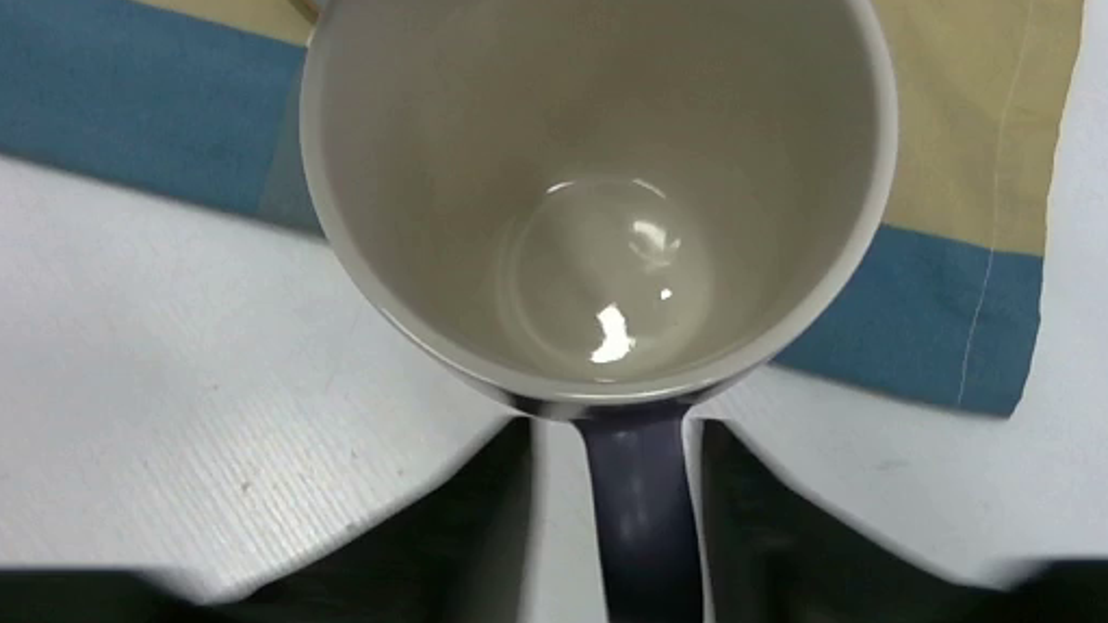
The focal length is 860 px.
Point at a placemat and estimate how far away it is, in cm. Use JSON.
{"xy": [102, 46], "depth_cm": 31.2}
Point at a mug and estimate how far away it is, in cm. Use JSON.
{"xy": [603, 181], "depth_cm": 16.5}
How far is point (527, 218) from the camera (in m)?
0.164
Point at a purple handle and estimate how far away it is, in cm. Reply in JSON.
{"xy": [647, 528], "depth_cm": 11.4}
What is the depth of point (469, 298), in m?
0.149
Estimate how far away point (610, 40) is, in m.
0.143
